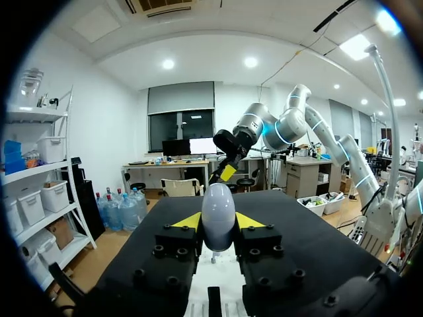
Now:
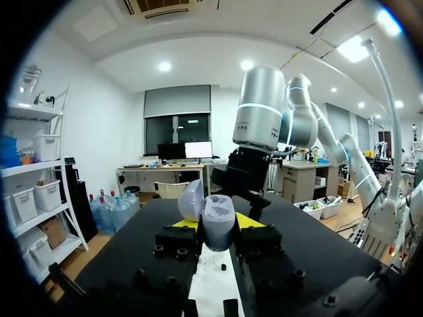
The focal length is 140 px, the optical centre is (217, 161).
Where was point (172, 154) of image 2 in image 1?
[177, 150]
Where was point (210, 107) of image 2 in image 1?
[214, 104]
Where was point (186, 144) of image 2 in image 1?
[191, 140]
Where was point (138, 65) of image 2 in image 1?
[141, 63]
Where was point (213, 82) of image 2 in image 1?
[217, 78]
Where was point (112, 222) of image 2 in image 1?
[119, 220]
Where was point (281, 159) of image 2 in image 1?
[284, 155]
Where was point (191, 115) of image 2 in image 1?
[195, 111]
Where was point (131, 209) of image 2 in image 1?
[138, 205]
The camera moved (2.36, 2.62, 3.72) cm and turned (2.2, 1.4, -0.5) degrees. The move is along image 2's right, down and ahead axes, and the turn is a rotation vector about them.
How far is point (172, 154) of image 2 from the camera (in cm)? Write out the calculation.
In image 1: (177, 150)
Lens distortion: small
Corrected for the turn = (177, 150) rotated by (-2.2, -1.4, 0.5) degrees = (173, 155)
Disparity in x = 173 - 172 = 1 px, too small to triangulate
Depth by eye ≈ 263.0 cm
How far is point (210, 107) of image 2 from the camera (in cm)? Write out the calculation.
In image 1: (214, 104)
Lens distortion: small
Corrected for the turn = (214, 104) rotated by (-2.2, -1.4, 0.5) degrees = (211, 110)
Disparity in y = 110 - 107 = 3 px, too small to triangulate
Depth by eye ≈ 291.9 cm
